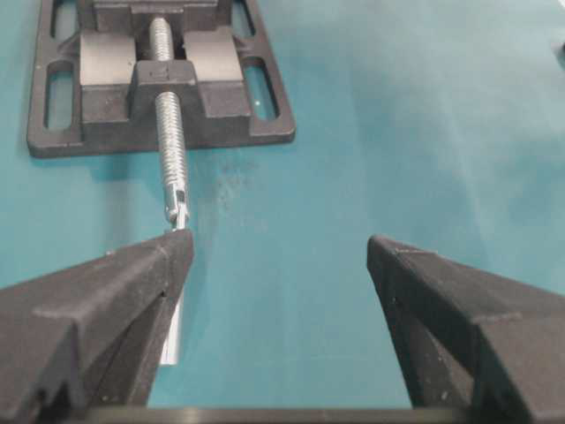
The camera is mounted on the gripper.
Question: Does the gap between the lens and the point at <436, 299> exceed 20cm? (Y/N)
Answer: N

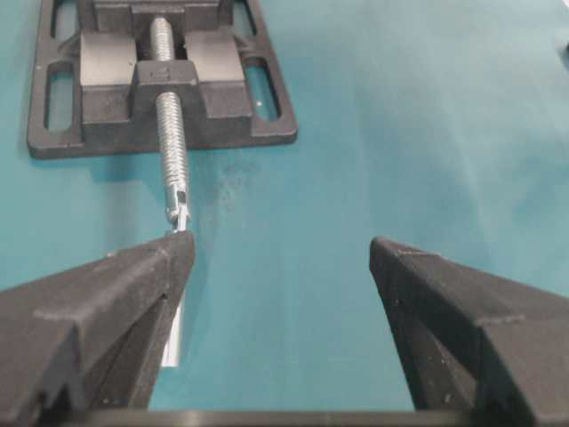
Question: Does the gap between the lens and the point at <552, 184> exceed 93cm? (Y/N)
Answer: N

